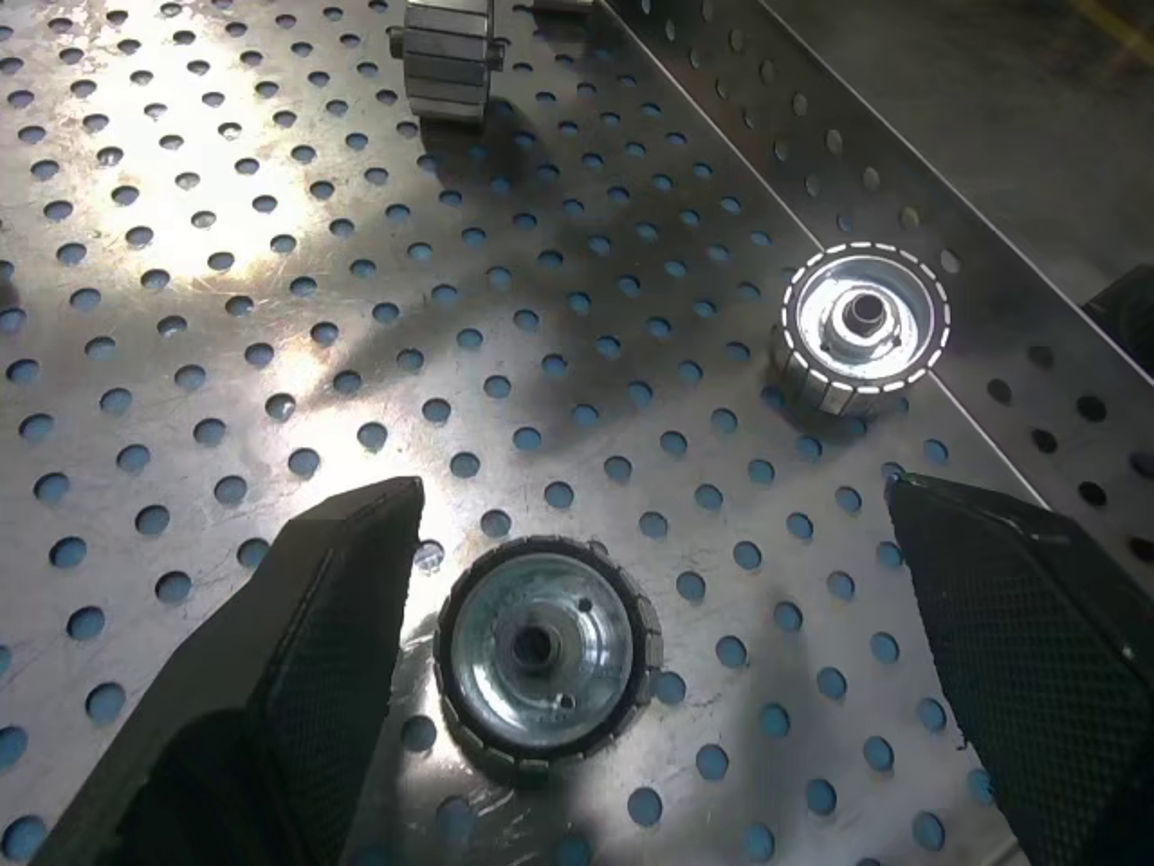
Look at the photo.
The span of the metal roller at pixel 862,329 from edge to edge is 39 millimetres.
From the viewpoint of this photo, the metal roller at pixel 862,329 is 172 millimetres away.
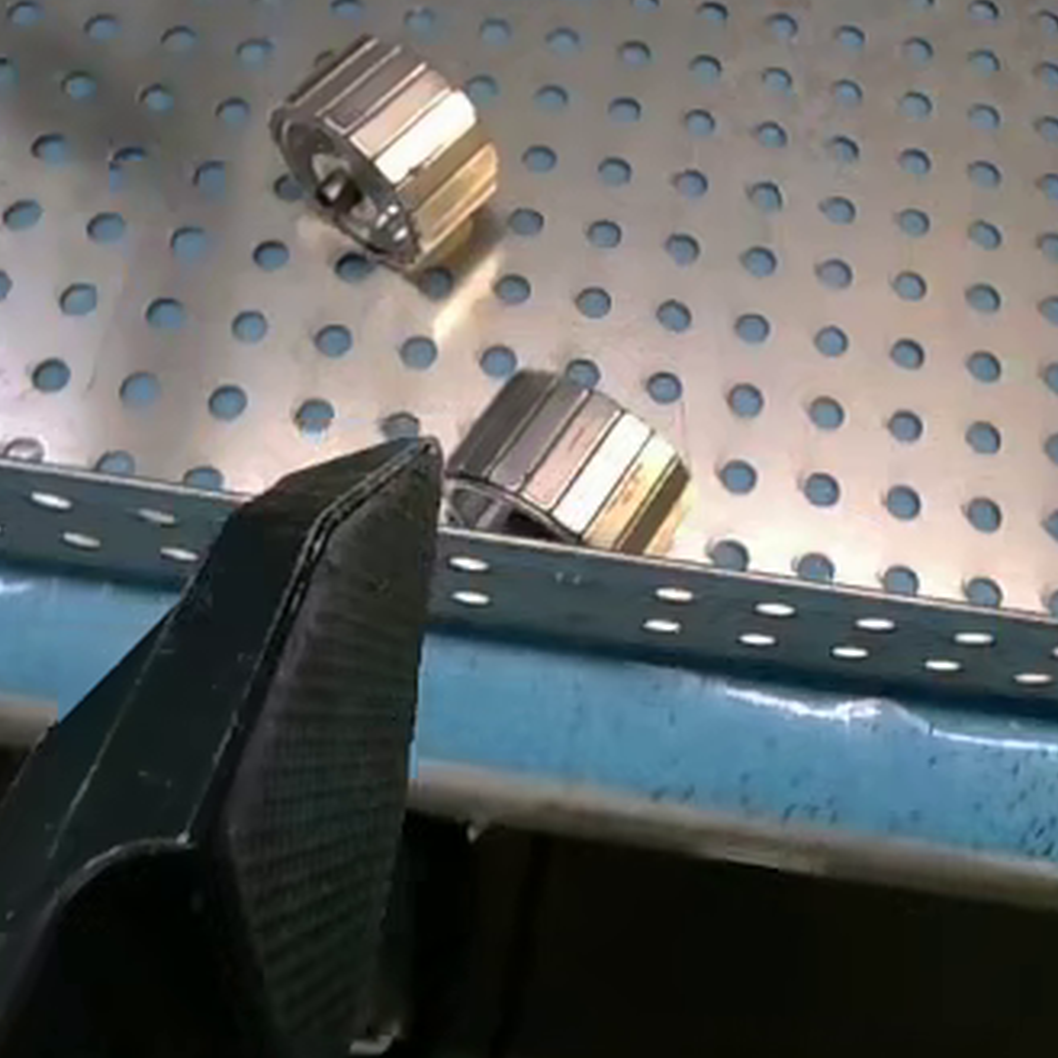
The span of the small shiny metal roller at pixel 387,149 from edge to edge is 35 millimetres.
From the viewpoint of this photo, the small shiny metal roller at pixel 387,149 is 198 millimetres away.
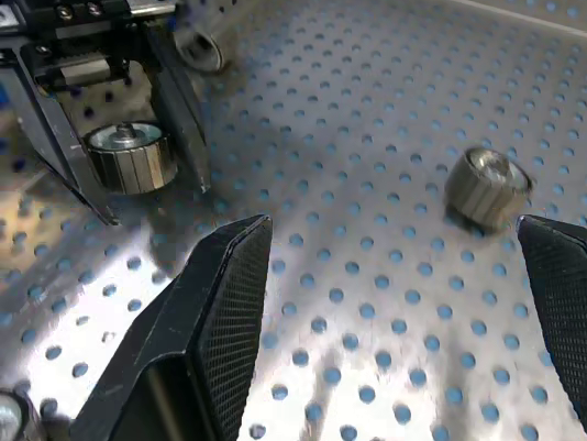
From the viewpoint of this photo, the metal roller at pixel 487,187 is 215 millimetres away.
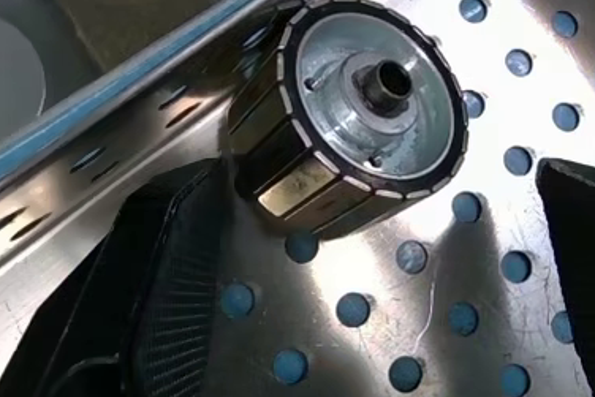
From the viewpoint of this photo, the metal roller at pixel 347,124 is 94 millimetres away.
